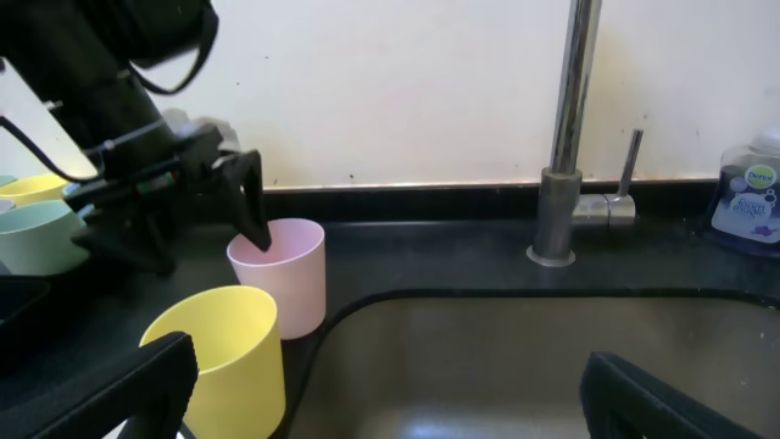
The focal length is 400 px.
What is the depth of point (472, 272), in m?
0.418
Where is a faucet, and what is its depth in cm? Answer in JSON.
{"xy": [567, 207], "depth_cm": 39.0}
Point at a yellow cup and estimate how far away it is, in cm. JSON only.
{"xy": [226, 316], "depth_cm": 26.9}
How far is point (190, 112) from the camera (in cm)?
49.1
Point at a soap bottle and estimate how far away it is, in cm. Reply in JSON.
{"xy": [744, 214], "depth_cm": 41.6}
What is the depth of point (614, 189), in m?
0.490
